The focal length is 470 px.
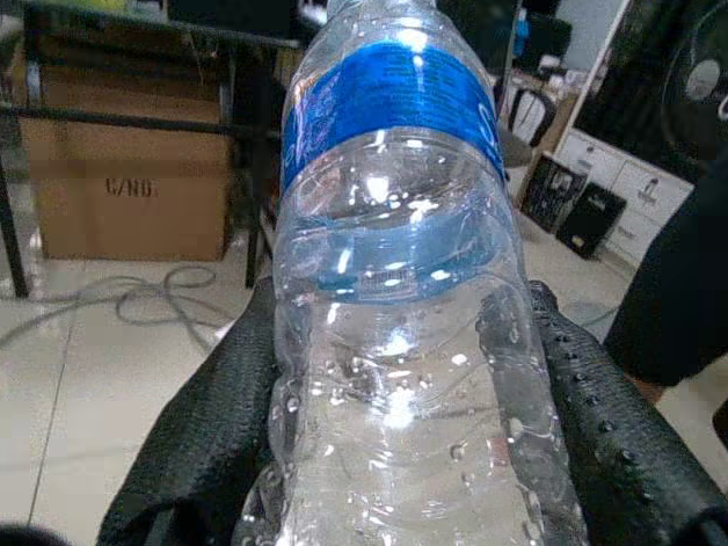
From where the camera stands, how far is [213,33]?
1033 mm

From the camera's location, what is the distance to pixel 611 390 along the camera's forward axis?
0.210 feet

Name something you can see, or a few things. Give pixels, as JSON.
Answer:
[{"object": "blue label", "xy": [394, 283]}]

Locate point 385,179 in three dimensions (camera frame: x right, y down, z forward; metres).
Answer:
(0.003, -0.015, 0.075)

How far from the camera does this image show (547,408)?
0.215 feet

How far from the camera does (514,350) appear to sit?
0.069 m

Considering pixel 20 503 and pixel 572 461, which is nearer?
pixel 572 461

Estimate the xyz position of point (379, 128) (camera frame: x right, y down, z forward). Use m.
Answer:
(0.003, -0.024, 0.079)

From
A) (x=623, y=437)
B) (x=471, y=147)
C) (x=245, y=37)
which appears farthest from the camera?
(x=245, y=37)

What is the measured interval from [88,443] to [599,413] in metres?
1.096

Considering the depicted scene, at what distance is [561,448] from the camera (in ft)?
0.209

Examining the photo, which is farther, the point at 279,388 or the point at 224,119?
the point at 224,119

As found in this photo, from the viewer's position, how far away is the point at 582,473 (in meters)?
0.062

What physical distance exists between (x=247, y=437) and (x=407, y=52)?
7.1 cm

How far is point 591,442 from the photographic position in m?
0.061

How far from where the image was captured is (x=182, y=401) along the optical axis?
6.3 cm

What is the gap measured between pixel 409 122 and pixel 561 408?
50 mm
